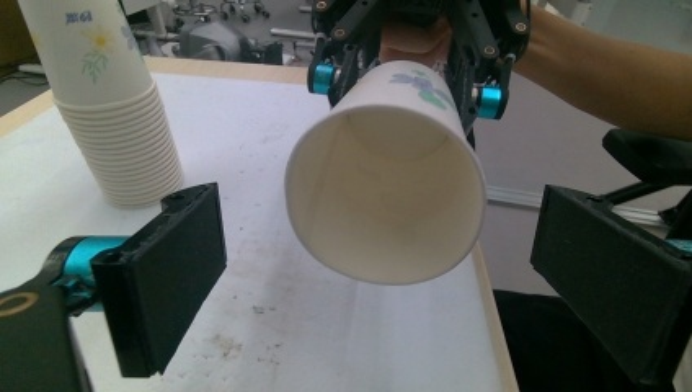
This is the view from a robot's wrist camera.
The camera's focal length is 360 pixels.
Q1. Depth to the point at [480, 376], please.
A1. 224 mm

Q2. Compute the depth of the point at [511, 319] in camera coordinates.
A2. 399 mm

Q3. What's the as-the-crow-flies distance from the point at [173, 229] to the point at [511, 319]?
A3. 416 mm

Q4. Is the point at [505, 227] more in the foreground than the point at [173, 229]? Return a boolean.
A4. false

